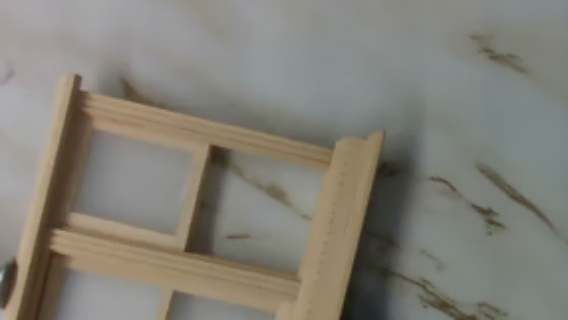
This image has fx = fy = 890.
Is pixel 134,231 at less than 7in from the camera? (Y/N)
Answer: N
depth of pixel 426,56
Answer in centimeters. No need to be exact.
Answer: Somewhere near 42cm.
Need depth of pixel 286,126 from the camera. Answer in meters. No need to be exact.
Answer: The depth is 0.43m.
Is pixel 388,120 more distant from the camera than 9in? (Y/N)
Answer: Y
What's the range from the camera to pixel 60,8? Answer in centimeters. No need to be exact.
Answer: It's 45cm away.
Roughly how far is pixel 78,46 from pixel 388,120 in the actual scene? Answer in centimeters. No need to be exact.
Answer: Around 15cm, point to point.
